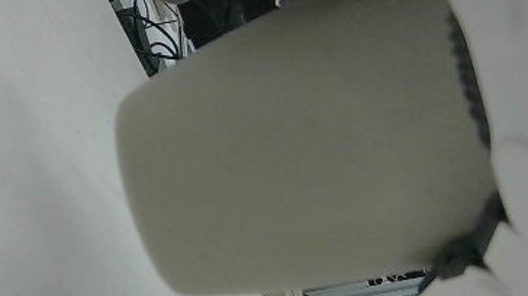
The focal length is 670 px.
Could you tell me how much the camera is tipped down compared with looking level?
6°
